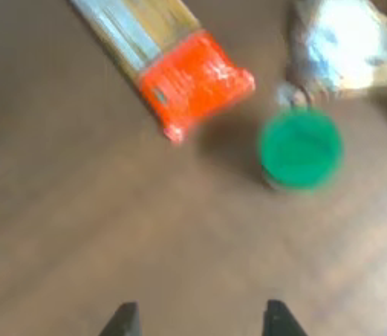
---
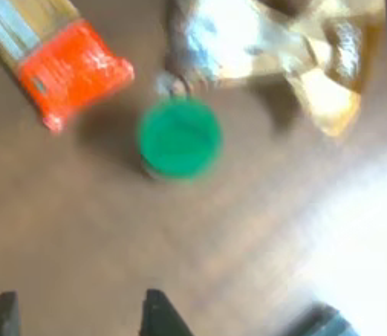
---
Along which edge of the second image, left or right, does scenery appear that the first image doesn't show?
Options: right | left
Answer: right
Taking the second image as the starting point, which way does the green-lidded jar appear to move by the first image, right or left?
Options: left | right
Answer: right
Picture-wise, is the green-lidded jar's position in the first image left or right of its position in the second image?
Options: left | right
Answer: right
